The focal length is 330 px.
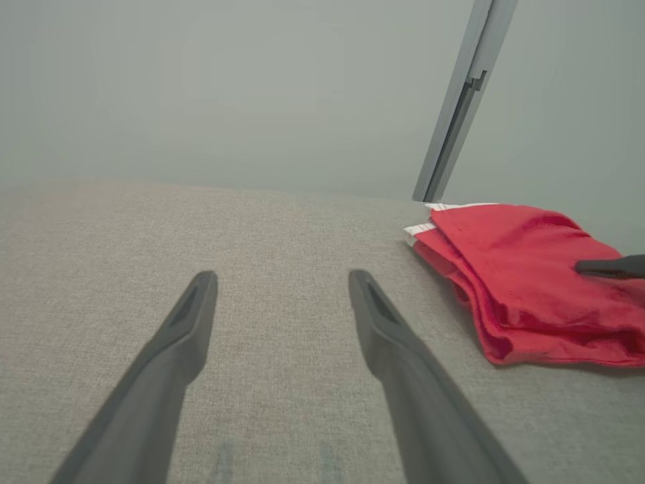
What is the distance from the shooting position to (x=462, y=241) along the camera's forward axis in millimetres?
263

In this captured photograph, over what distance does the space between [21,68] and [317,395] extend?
73.7cm

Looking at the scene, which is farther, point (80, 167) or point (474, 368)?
point (80, 167)

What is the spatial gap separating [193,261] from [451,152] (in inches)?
24.69

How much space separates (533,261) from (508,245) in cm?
2.1

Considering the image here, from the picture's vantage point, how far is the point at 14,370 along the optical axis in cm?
15.9

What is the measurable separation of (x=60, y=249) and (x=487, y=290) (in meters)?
0.326

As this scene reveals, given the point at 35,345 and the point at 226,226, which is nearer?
the point at 35,345

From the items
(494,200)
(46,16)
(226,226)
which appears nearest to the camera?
(226,226)

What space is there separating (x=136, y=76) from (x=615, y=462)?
2.439ft

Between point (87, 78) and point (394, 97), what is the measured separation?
22.00 inches

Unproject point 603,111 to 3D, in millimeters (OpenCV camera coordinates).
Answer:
(558, -259, 701)

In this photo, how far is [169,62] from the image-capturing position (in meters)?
0.559

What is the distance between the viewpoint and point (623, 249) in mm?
395

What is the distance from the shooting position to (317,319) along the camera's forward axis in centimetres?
22.2

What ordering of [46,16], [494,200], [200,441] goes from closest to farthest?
[200,441] → [46,16] → [494,200]

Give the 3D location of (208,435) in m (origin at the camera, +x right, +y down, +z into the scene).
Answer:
(-0.055, 0.095, 0.151)

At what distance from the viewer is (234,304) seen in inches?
8.78

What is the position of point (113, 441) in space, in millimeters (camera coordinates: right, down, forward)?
(-36, 34, 51)

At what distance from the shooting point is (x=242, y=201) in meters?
0.375

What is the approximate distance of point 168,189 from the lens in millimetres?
386

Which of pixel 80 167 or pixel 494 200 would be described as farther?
pixel 494 200

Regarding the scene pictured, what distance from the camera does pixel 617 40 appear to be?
638 mm
